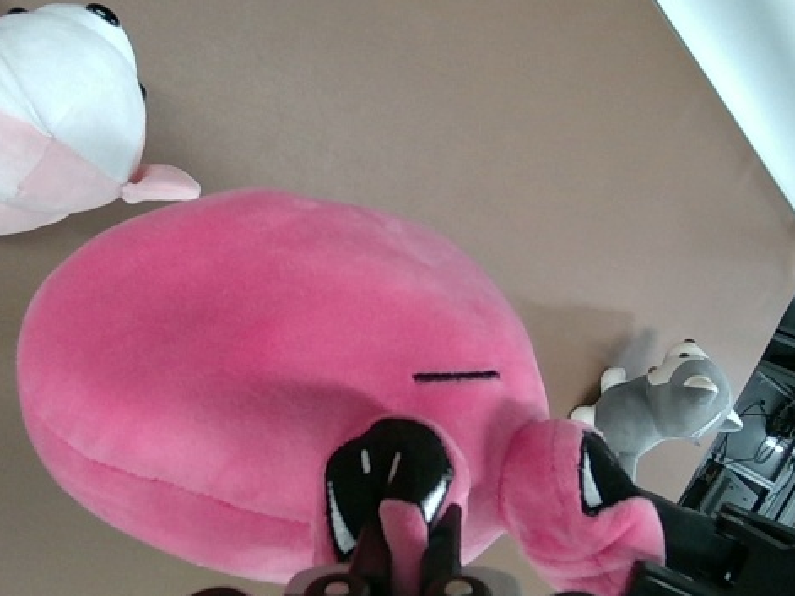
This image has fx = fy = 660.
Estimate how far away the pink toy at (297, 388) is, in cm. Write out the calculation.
Real span ≈ 15.5 cm
Endpoints: (17, 373), (545, 402)
Span in pixels = √((545 − 17)² + (402 − 373)²) = 529 px
Depth = focal length × real span ÷ span in pixels = 660 × 15.5 ÷ 529 = 19.3 cm
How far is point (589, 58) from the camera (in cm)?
70.3
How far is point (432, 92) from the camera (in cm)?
60.4
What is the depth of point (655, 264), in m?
0.892
